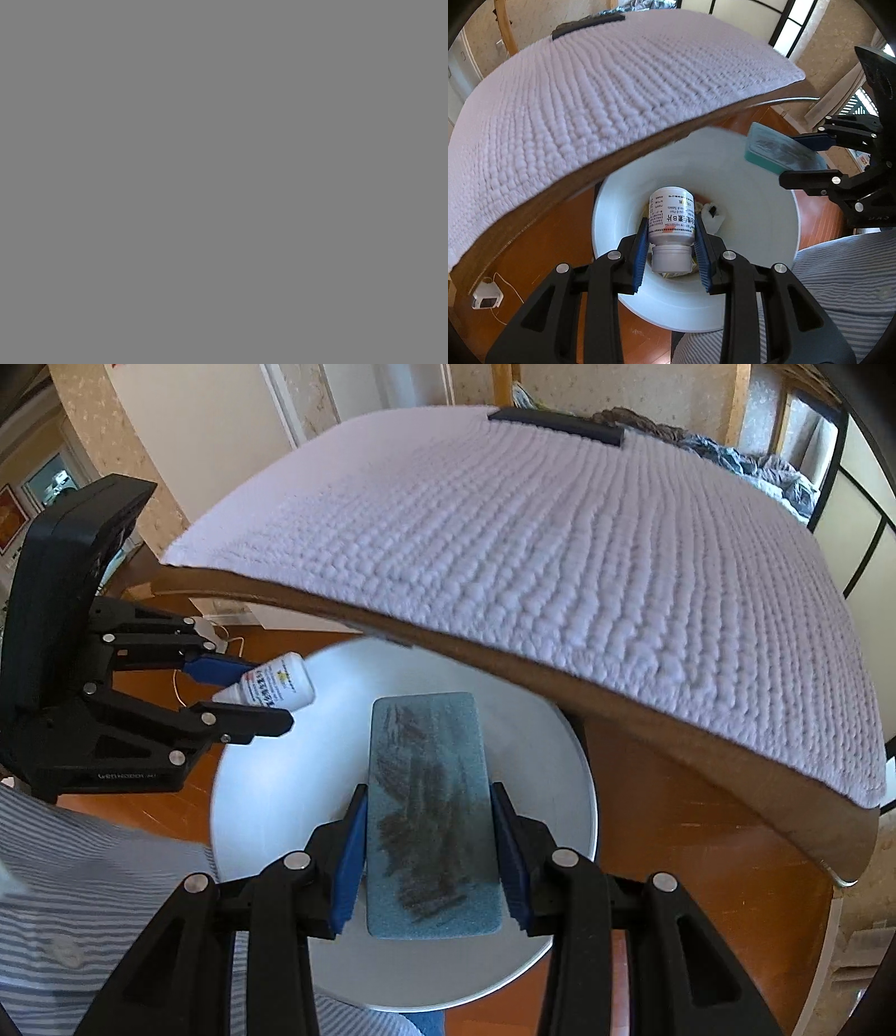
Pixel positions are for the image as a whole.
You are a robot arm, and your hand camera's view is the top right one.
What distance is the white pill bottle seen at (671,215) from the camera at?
about 0.099 metres
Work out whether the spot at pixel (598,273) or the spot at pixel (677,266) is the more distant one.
the spot at pixel (677,266)
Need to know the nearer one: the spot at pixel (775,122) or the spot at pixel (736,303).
the spot at pixel (736,303)
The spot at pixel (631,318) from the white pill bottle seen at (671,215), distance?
about 0.223 metres
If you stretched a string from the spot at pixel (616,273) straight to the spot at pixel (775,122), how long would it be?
about 1.743 metres
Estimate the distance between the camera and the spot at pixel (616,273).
about 0.066 metres
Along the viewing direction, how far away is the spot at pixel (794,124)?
about 1.301 metres
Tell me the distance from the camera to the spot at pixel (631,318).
about 0.198 metres
